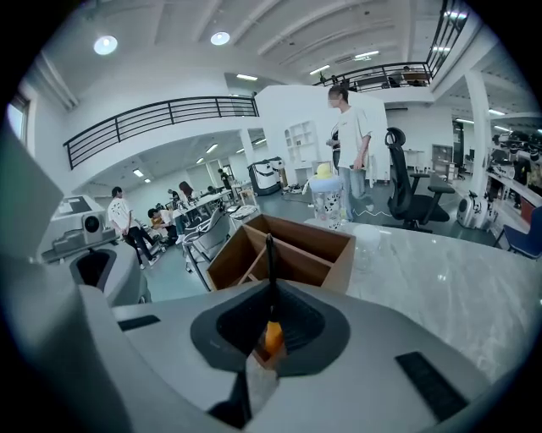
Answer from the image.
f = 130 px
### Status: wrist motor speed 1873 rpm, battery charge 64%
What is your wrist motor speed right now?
1873 rpm

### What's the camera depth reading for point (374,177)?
around 2.67 metres

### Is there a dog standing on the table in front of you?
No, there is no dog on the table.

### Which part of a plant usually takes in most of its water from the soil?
The roots

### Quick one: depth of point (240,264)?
around 0.26 metres

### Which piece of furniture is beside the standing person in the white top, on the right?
A black office chair

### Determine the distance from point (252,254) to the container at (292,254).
around 0.15 metres

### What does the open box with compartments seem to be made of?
Wood

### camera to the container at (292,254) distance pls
around 0.16 metres

